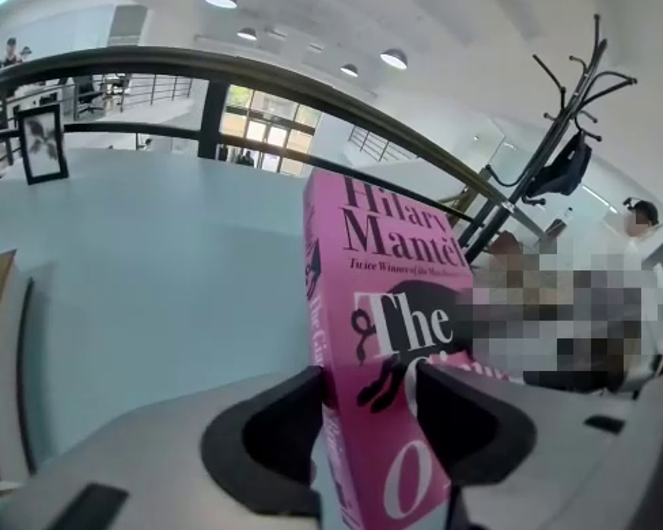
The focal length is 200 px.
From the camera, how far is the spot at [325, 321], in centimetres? About 11 centimetres.
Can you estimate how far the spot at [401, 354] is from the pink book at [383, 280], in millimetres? About 48 millimetres.
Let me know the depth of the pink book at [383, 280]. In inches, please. About 5 inches.
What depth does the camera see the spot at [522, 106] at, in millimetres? About 1709 millimetres.
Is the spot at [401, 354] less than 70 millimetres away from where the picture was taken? No.
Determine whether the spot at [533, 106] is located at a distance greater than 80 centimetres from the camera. Yes.
